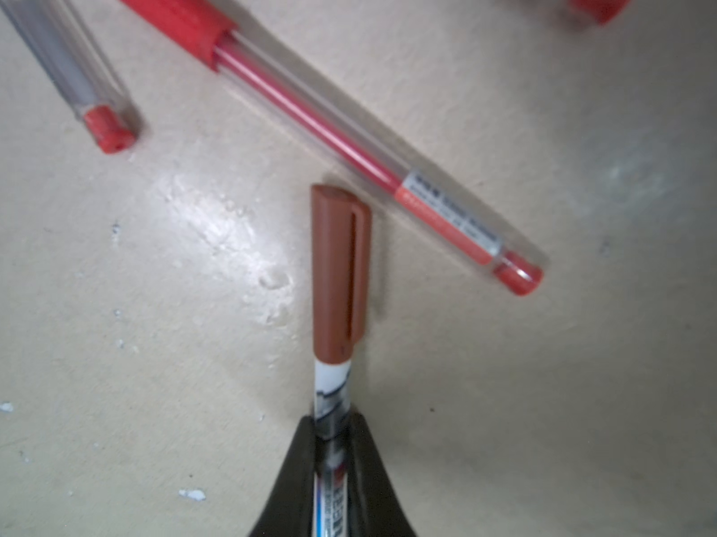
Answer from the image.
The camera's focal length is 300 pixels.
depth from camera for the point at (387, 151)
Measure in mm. 70 millimetres.
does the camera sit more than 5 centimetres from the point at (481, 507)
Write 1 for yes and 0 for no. 1
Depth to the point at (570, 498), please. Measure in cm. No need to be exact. 10 centimetres.
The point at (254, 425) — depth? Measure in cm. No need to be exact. It's about 10 centimetres away.
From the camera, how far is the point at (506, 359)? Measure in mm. I'd say 86 millimetres.
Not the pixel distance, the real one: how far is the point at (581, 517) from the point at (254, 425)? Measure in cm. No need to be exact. I get 11 centimetres.
